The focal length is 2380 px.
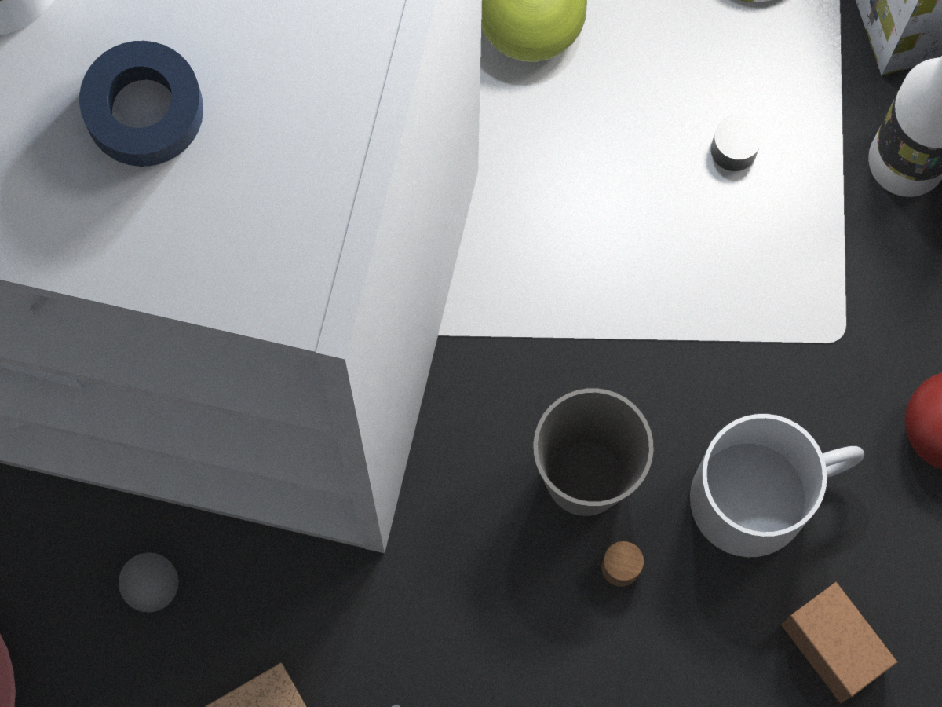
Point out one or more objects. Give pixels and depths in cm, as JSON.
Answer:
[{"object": "mug", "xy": [762, 484], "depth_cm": 175.5}]

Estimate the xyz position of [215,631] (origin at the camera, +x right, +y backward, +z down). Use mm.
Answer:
(-186, -1732, 202)

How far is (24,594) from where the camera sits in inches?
68.41

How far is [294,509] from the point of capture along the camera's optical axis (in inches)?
68.37

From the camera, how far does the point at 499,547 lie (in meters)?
1.747

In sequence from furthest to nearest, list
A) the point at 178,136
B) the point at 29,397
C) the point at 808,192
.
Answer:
the point at 808,192, the point at 29,397, the point at 178,136

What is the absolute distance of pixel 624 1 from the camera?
72.73 inches

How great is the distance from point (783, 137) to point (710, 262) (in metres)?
0.115

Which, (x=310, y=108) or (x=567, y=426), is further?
(x=567, y=426)

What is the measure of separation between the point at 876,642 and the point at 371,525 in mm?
368

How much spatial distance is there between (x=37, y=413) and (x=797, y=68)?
2.158 feet

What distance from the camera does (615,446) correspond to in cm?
174.4

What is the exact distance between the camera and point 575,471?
1.756 metres

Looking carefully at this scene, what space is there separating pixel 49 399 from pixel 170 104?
43.5 centimetres

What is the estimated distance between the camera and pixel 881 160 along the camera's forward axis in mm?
1781

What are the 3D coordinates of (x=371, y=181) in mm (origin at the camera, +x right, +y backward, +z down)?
(-49, -1178, -85)

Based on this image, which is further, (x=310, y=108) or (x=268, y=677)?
(x=268, y=677)

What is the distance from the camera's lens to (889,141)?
68.58 inches
